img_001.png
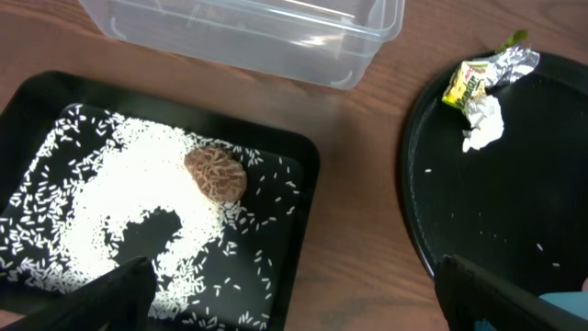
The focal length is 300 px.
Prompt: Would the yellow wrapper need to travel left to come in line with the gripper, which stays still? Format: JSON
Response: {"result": true}

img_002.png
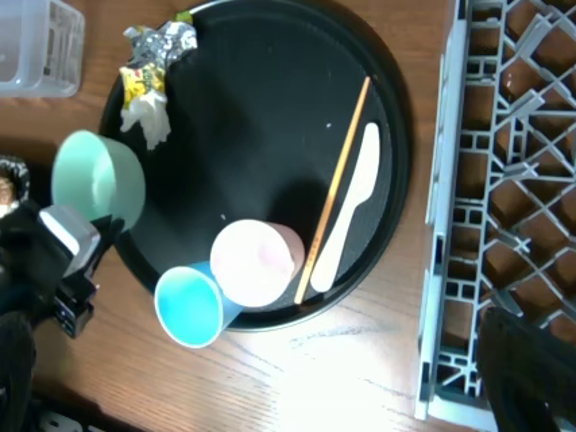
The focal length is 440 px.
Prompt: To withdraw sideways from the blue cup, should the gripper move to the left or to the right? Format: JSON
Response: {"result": "right"}

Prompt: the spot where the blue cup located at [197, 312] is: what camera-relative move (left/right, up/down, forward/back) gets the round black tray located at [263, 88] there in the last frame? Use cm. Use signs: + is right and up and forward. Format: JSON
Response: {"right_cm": -6.5, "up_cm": -22.8, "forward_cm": -5.3}

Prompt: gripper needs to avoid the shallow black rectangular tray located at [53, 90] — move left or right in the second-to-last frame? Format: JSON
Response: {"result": "right"}

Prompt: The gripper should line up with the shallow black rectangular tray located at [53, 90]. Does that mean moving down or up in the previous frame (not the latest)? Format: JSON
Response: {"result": "up"}

